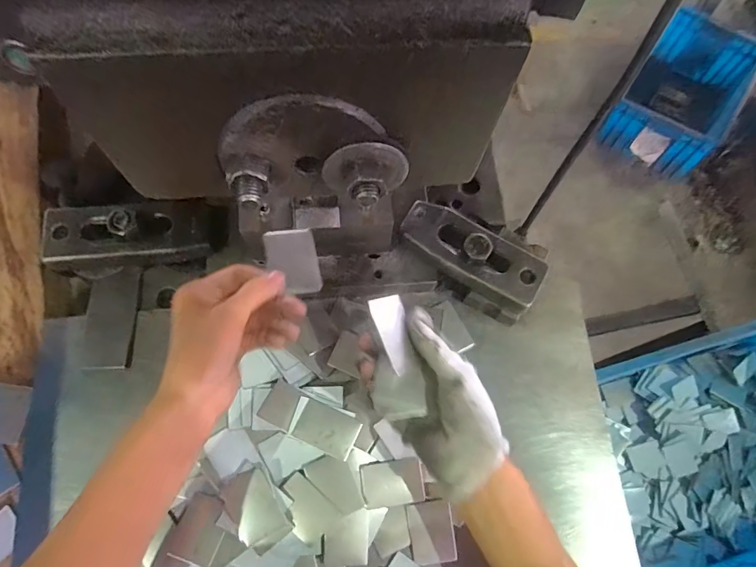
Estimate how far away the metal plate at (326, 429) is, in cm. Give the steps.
Edge pixels: (299, 416), (355, 441)
Real size ~ 5.0 cm
Size in pixels = sqrt((355 - 299)**2 + (441 - 416)**2) = 61 px
Focal length ~ 430 px
Distance from the camera = focal length * real size / size in pixels = 430 * 5.0 / 61 = 35.2 cm
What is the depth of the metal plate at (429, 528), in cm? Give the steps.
Edge pixels: (427, 500), (437, 564)
Real size ~ 5.2 cm
Size in pixels = sqrt((437 - 427)**2 + (564 - 500)**2) = 65 px
Distance from the camera = focal length * real size / size in pixels = 430 * 5.2 / 65 = 34.4 cm
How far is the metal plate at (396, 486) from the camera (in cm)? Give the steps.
Edge pixels: (361, 487), (424, 478)
Real size ~ 5.2 cm
Size in pixels = sqrt((424 - 361)**2 + (487 - 478)**2) = 64 px
Distance from the camera = focal length * real size / size in pixels = 430 * 5.2 / 64 = 34.9 cm
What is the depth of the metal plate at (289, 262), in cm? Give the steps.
Edge pixels: (292, 229), (292, 294)
Real size ~ 4.8 cm
Size in pixels = 294 - 229 = 65 px
Distance from the camera = focal length * real size / size in pixels = 430 * 4.8 / 65 = 31.8 cm
